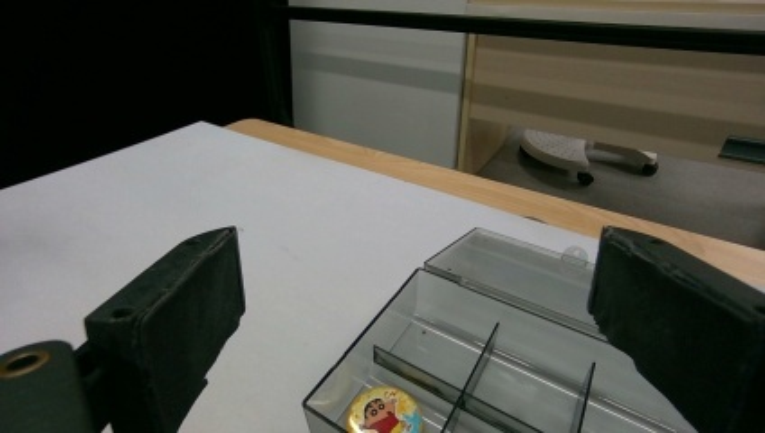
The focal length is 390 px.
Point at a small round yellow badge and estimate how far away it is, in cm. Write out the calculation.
Position in the image: (383, 408)
Edge pixels: (350, 409), (417, 409)
Size in pixels = 417 - 350 = 67 px
Physical size ~ 3.8 cm
Depth = focal length * physical size / size in pixels = 390 * 3.8 / 67 = 22.1 cm
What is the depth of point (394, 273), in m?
0.33
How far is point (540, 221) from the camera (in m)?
0.43
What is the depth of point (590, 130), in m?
1.31
